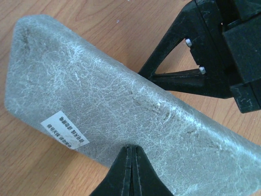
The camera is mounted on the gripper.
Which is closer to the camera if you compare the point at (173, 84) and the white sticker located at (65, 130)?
white sticker located at (65, 130)
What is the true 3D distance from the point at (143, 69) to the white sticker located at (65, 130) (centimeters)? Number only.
8.1
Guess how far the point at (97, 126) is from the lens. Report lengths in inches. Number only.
3.7
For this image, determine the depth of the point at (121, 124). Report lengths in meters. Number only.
0.090
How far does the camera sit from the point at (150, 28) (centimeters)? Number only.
18.5
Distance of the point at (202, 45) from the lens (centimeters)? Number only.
9.5
